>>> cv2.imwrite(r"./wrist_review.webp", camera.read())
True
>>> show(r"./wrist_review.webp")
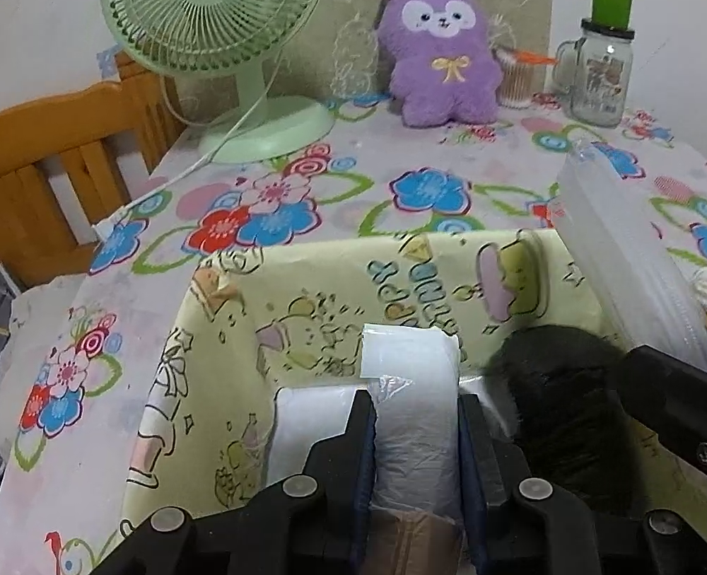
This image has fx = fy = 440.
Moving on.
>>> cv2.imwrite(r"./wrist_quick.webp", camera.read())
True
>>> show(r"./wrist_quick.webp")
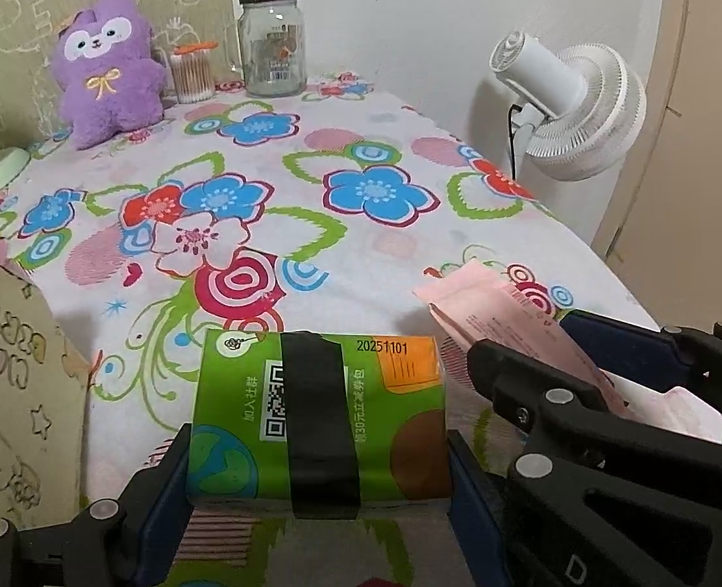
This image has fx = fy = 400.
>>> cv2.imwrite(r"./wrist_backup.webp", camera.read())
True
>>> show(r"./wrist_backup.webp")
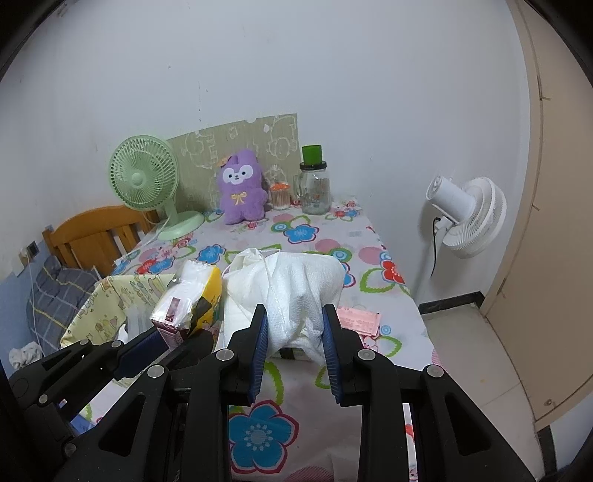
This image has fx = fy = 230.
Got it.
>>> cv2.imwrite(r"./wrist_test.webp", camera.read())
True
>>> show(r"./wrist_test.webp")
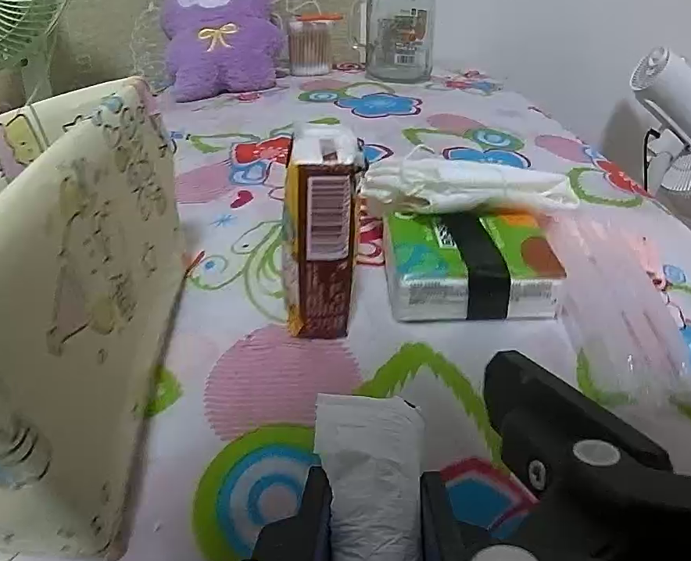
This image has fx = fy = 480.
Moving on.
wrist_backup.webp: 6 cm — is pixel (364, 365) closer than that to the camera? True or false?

False

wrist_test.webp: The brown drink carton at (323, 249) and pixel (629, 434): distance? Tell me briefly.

Approximately 11.6 cm.

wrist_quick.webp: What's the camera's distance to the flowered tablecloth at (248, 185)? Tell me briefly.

The depth is 28.7 cm.

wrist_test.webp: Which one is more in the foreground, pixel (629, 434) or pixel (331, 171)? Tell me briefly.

Pixel (629, 434) is nearer the lens.

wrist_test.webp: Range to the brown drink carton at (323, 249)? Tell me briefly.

About 16.1 cm.

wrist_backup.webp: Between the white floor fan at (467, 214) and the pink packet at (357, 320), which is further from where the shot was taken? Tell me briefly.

Looks like the white floor fan.

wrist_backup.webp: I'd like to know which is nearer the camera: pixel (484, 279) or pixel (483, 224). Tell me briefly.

Looks like pixel (483, 224).

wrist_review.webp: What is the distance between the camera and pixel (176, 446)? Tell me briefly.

It's roughly 12.6 cm from the lens.

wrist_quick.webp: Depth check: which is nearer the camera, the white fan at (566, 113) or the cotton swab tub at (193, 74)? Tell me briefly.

It's the cotton swab tub.

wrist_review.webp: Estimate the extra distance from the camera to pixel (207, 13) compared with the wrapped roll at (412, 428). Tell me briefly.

Something like 21.5 cm.

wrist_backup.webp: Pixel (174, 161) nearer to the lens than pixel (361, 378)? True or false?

False

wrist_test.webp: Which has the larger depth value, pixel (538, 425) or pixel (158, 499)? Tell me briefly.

Pixel (158, 499) is farther.

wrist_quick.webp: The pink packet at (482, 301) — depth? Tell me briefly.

It's roughly 14.7 cm from the lens.

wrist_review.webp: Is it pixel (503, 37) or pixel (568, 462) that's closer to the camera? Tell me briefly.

Looks like pixel (568, 462).

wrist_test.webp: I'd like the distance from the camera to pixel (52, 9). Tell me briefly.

I'd estimate 37.3 cm.

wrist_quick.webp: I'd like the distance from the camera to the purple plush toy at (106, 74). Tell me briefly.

It's about 34.3 cm away.

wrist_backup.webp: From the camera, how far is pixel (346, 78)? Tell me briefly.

It's roughly 52.4 cm from the lens.

